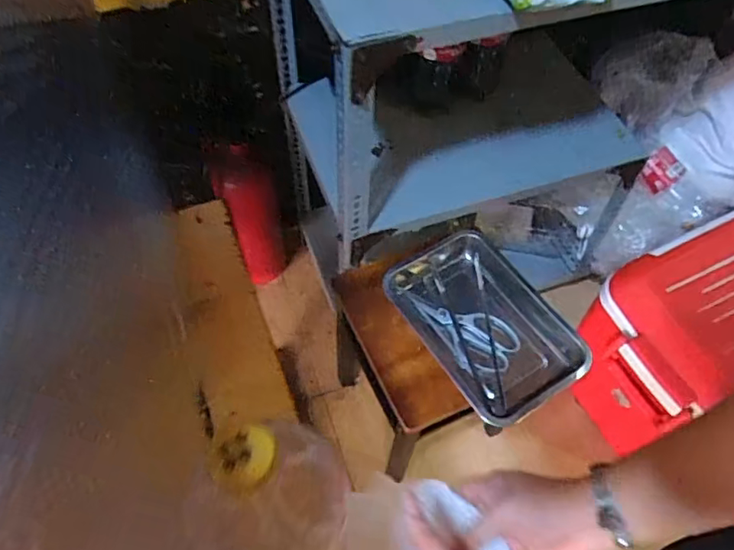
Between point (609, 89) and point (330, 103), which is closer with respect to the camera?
point (330, 103)

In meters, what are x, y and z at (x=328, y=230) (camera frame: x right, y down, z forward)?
(-0.095, -0.110, 1.377)

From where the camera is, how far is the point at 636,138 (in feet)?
4.098

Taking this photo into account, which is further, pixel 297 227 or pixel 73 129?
pixel 297 227

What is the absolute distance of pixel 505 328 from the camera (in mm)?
923

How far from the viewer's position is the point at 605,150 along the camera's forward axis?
4.003ft

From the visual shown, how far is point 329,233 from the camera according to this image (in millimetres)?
1384

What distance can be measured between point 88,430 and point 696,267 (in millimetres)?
1010

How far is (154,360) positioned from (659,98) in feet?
4.059

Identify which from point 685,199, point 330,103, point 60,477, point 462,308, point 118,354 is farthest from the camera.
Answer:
point 685,199

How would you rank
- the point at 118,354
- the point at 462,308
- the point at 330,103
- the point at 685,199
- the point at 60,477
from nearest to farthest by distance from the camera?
the point at 60,477 < the point at 118,354 < the point at 462,308 < the point at 330,103 < the point at 685,199

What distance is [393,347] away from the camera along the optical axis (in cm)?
89.0

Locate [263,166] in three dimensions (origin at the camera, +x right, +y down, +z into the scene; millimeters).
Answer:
(-227, -238, 1227)

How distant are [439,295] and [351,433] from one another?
0.427m

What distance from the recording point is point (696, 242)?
3.446 ft

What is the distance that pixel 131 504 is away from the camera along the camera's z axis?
1.676ft

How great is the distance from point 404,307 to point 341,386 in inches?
16.80

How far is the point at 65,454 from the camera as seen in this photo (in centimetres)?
50.2

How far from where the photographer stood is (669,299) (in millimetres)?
1008

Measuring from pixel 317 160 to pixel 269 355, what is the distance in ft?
2.382

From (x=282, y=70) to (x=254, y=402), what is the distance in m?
0.719

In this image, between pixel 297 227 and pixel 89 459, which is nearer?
pixel 89 459

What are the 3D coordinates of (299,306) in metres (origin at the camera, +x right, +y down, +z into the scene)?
(-0.166, 0.078, 1.380)
